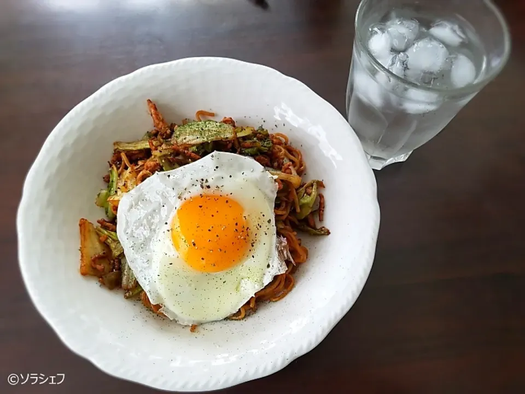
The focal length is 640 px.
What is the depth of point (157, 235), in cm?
38.8
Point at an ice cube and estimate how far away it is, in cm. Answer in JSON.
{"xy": [426, 60], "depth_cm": 40.6}
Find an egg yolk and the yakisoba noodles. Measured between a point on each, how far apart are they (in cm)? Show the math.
Egg yolk: pixel (210, 232), depth ≈ 37.8 cm
Yakisoba noodles: pixel (176, 155), depth ≈ 40.8 cm
Gap across the image ≈ 5.4 cm
Depth gap = 40.8 - 37.8 = 3.0 cm
Straight-line distance = sqrt(gap across the image^2 + depth gap^2) = sqrt(5.4^2 + 3.0^2) = 6.2 cm
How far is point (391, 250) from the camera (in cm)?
42.8
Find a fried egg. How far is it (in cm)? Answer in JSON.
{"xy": [202, 236], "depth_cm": 37.8}
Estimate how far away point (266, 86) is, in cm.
41.7
